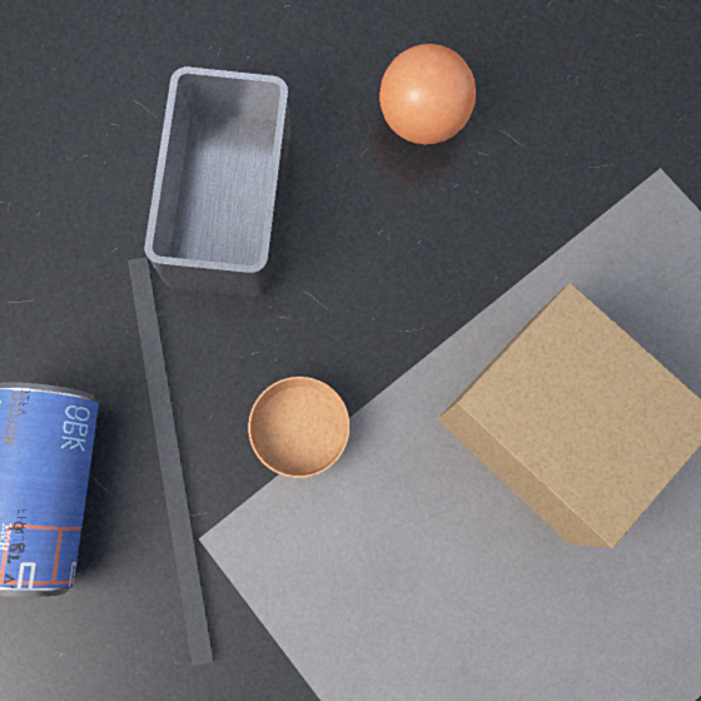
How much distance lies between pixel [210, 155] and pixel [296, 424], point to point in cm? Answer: Approx. 20.4 centimeters
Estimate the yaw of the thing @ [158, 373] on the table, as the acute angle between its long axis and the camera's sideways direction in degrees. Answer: Approx. 78 degrees
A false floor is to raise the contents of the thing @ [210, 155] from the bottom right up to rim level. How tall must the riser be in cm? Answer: Approx. 5.2 centimeters
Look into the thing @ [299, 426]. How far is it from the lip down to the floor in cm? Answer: Approx. 1.9 centimeters
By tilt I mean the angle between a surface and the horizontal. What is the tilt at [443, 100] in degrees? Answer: Approx. 38 degrees
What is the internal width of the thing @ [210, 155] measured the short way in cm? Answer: Approx. 6.8 centimeters
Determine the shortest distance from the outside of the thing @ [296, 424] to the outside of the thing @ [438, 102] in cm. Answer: Approx. 18.1 centimeters
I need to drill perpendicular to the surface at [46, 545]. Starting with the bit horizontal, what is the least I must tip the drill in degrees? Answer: Approx. 46 degrees
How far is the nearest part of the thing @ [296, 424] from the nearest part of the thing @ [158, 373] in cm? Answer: Approx. 5.0 centimeters
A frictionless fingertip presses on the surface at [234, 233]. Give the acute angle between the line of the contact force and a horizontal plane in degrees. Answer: Approx. 90 degrees
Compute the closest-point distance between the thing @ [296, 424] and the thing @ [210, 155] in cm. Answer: Approx. 6.5 centimeters
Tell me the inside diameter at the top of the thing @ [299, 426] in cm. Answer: Approx. 6.3 centimeters
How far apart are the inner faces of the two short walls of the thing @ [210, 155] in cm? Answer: Approx. 12.8 centimeters
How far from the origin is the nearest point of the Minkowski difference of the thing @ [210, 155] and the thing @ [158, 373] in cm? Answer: Approx. 0.7 centimeters
